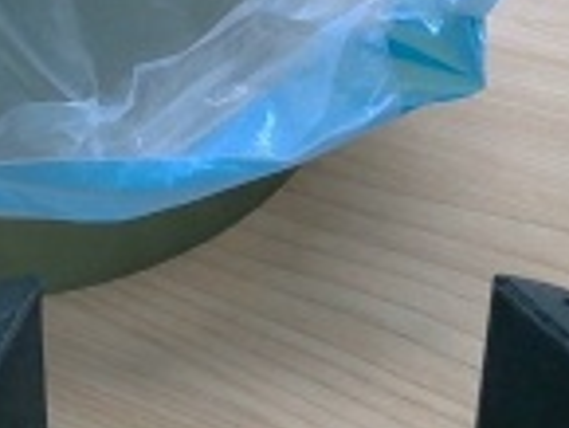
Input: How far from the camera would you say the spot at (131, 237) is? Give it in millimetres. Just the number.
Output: 224
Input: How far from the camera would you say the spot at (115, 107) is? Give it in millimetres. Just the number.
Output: 187
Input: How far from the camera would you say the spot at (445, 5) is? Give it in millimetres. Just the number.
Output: 168
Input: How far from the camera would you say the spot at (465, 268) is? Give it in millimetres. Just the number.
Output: 213
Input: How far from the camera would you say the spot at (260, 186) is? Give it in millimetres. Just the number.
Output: 242
